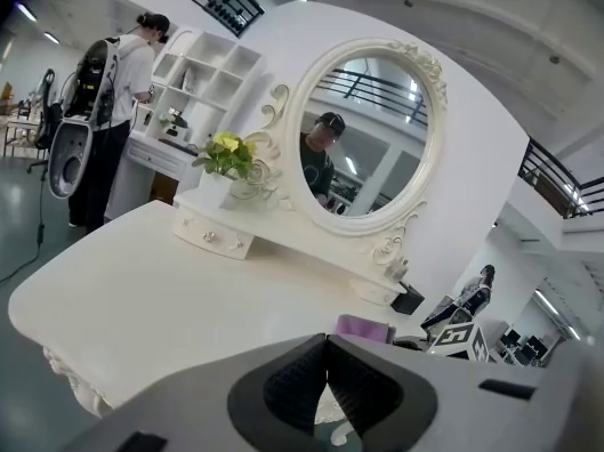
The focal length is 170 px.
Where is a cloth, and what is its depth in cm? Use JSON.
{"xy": [364, 329], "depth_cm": 31.2}
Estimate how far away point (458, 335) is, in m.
0.193
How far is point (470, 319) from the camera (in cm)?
190.9
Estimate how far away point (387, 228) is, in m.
0.596
